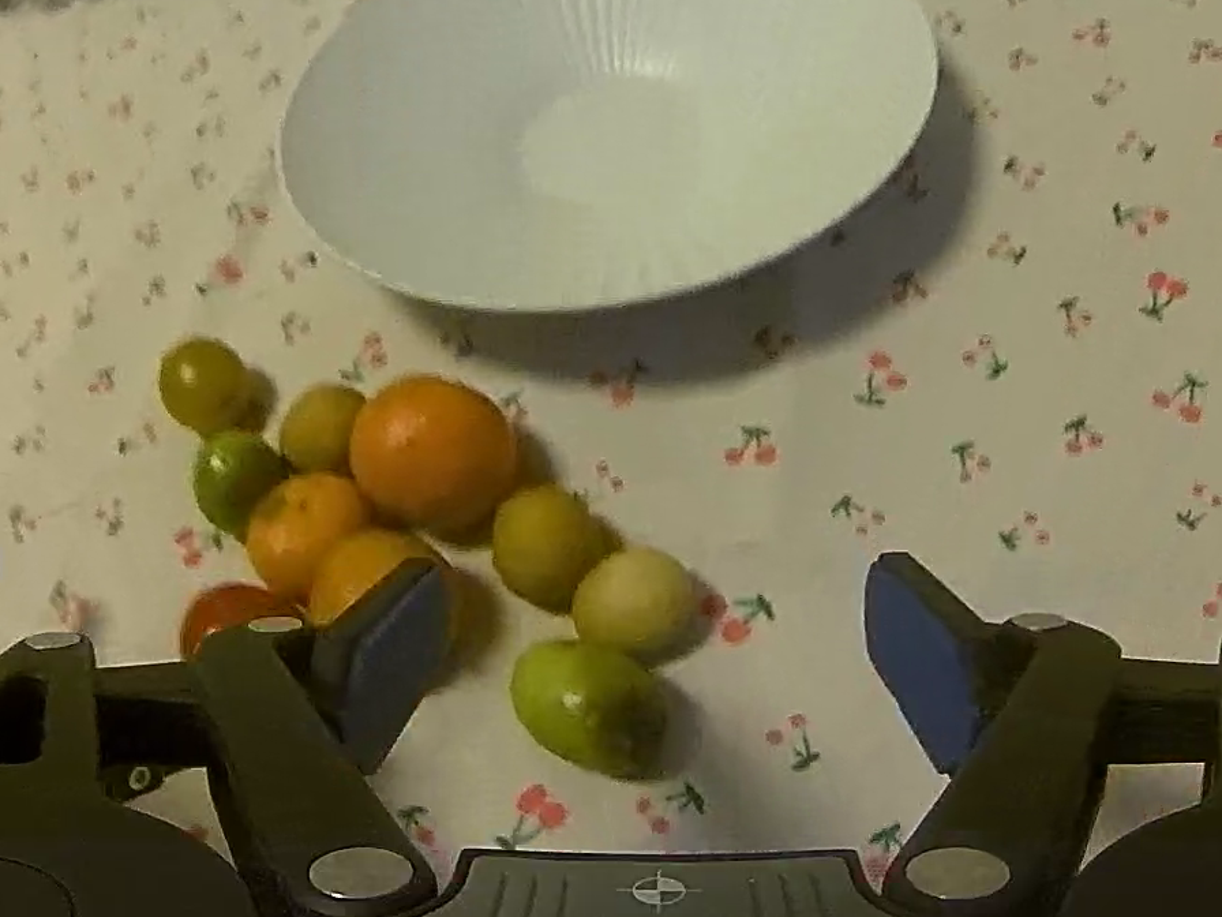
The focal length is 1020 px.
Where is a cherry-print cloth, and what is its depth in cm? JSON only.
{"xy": [1125, 356], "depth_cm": 25.9}
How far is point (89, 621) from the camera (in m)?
0.253
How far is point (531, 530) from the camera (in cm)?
23.4
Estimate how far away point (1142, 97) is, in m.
0.313
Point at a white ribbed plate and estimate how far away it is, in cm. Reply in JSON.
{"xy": [603, 104], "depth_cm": 35.7}
